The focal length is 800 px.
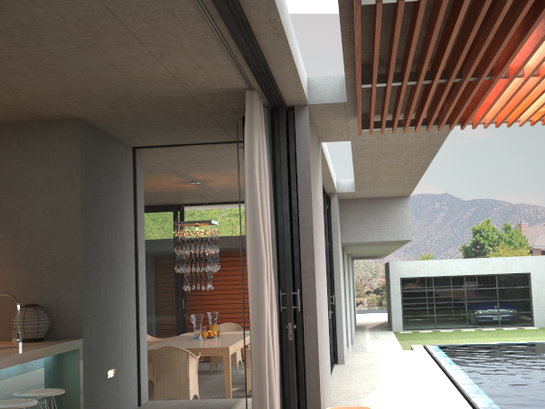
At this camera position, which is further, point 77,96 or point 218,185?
point 218,185

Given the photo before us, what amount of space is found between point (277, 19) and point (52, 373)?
12.9 feet

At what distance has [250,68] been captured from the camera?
5.84 metres

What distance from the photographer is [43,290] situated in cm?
744

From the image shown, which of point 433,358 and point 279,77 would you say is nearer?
point 279,77

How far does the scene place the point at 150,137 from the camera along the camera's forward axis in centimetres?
868

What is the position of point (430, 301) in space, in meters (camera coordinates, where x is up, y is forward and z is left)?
(-3.90, 32.05, -6.35)

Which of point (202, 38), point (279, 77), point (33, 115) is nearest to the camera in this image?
point (202, 38)

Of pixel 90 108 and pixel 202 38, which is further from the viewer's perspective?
pixel 90 108

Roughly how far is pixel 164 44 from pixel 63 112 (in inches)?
91.5

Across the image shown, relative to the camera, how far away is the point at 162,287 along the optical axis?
16.5 meters

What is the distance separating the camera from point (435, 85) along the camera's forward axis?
5900mm

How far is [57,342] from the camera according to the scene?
275 inches

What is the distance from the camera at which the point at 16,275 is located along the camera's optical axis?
7.48 m

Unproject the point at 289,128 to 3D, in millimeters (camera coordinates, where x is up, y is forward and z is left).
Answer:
(693, 7318, -158)

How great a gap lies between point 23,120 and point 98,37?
2799mm

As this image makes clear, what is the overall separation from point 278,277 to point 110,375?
6.87 ft

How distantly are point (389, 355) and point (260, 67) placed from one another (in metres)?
11.7

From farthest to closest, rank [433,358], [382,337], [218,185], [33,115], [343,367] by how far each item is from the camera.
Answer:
[382,337]
[433,358]
[343,367]
[218,185]
[33,115]

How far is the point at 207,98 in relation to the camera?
690cm

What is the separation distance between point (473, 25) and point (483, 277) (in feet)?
93.8

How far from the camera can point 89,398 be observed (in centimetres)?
745

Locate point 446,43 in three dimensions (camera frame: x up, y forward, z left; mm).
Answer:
(987, 4885, -1073)
